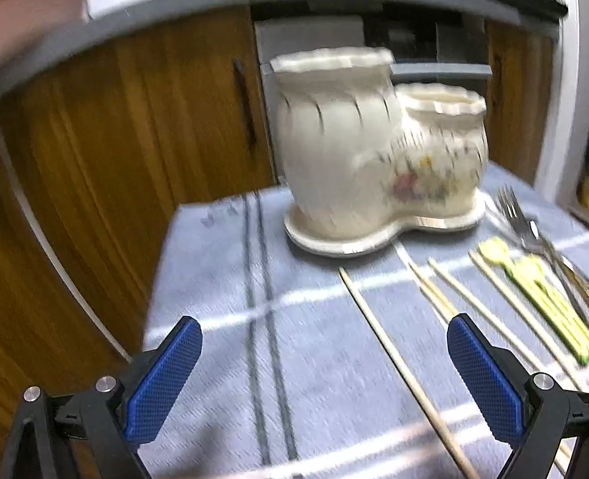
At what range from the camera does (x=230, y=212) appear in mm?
337

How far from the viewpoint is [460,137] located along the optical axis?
0.616 feet

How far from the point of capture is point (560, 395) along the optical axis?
1.91 inches

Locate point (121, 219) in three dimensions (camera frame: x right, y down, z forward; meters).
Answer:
(-0.314, -0.035, 0.485)

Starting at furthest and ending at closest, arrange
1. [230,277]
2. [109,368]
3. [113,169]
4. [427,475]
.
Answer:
[109,368] → [113,169] → [230,277] → [427,475]

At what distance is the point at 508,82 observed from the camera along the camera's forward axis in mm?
621

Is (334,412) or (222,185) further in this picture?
(222,185)

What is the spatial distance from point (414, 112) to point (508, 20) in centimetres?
72.1

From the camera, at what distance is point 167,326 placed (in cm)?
21.4

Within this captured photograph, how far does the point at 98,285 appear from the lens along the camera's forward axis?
1.740 ft

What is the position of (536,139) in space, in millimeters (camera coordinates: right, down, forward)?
(866, -365, 801)

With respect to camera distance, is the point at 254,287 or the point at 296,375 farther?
the point at 254,287

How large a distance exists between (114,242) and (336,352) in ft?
1.612

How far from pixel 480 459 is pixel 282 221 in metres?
0.259

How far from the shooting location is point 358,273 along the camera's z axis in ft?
0.765

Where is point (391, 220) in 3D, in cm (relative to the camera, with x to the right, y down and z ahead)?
(7.8, -1.6, 23.8)

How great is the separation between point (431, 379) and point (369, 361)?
40 mm

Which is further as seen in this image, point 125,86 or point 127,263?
point 127,263

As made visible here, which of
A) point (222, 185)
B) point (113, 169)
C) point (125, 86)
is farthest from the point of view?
point (222, 185)

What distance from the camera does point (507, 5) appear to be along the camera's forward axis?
1.601 feet

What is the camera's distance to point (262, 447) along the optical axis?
0.443 feet

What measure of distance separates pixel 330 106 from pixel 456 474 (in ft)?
0.711

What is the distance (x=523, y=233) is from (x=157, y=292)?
0.344 metres
